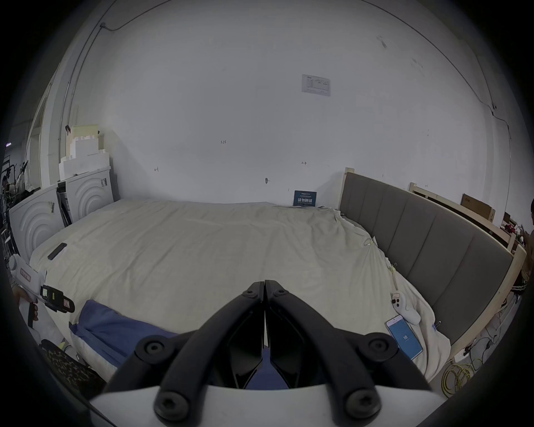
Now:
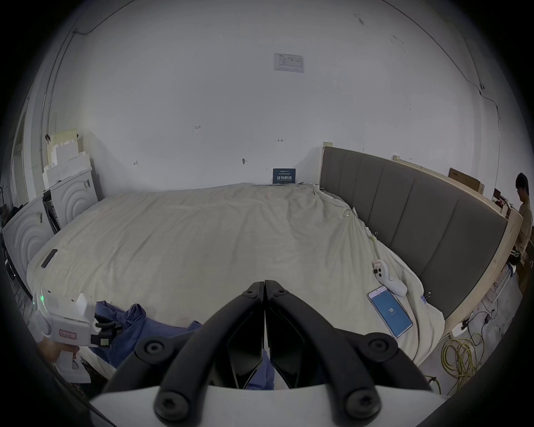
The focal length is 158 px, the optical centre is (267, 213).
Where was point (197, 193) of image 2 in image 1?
[218, 208]
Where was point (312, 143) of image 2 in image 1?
[334, 167]
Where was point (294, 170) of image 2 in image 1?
[315, 193]
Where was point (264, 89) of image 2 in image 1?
[291, 110]
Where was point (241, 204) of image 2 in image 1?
[264, 225]
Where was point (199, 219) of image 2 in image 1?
[222, 237]
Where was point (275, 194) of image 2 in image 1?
[297, 217]
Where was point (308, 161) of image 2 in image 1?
[329, 185]
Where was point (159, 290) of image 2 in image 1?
[182, 308]
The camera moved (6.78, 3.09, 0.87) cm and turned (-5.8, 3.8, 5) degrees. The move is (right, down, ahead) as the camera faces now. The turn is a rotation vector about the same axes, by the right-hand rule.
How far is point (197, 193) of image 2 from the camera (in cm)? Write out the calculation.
Match in image 1: (218, 208)
Lens distortion: small
Corrected for the turn = (218, 208) rotated by (5.8, -3.8, -5) degrees = (205, 197)
Parallax in x = 205 - 197 = 8 px, too small to triangulate
Depth by eye: about 99.6 cm
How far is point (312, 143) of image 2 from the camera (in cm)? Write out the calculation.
Match in image 1: (334, 167)
Lens distortion: too large to triangulate
Depth by eye: about 110.5 cm
